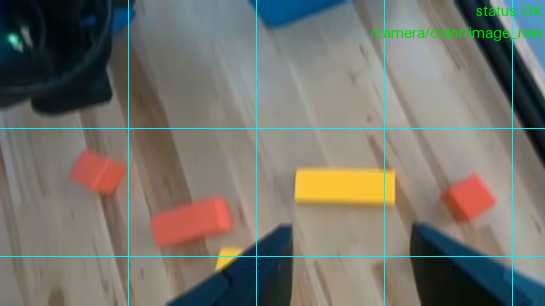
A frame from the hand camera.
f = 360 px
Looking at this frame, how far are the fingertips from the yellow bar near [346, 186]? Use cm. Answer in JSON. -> {"answer_cm": 21.3}
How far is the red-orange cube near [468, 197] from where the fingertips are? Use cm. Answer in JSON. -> {"answer_cm": 21.9}
